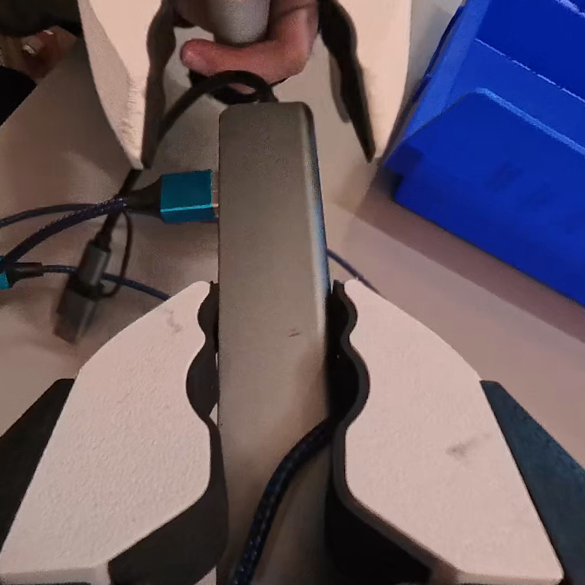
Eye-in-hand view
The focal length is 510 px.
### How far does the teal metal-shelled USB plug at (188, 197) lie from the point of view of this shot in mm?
147 millimetres

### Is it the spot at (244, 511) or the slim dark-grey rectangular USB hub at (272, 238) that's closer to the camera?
the spot at (244, 511)

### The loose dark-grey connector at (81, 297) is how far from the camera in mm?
228 millimetres

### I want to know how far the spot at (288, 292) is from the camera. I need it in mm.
124 millimetres

